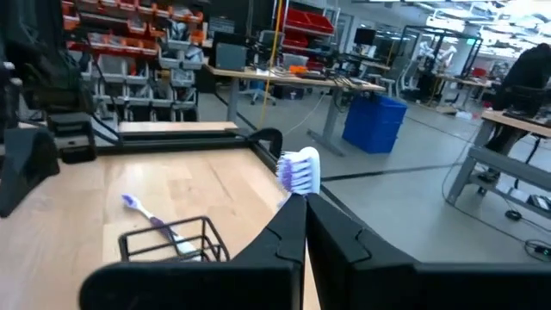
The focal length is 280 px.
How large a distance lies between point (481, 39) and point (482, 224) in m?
4.438

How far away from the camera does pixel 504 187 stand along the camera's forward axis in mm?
2319

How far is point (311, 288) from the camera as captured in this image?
0.328 m

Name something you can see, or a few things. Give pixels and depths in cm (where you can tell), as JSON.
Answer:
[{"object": "purple toothbrush", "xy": [300, 172]}, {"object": "station", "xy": [168, 238], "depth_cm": 36.1}]

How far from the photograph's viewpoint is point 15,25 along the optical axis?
0.333 m

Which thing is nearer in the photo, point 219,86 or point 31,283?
point 31,283

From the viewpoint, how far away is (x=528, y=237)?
207.8cm

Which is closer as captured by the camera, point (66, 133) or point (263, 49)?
point (66, 133)

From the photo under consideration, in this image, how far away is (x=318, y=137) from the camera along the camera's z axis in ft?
10.565

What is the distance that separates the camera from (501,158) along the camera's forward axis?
201.3 cm

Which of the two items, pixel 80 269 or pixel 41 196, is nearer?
pixel 80 269

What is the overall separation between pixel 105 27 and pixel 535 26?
641.3 cm

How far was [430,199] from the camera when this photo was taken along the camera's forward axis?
2388 mm

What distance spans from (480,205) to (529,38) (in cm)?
428.1

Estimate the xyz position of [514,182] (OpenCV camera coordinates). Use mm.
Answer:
(2056, 219, 2383)

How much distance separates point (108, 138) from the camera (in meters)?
0.533

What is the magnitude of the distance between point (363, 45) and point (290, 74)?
10.447ft

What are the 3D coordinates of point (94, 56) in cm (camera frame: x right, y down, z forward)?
(-119.5, -65.7, 180.4)
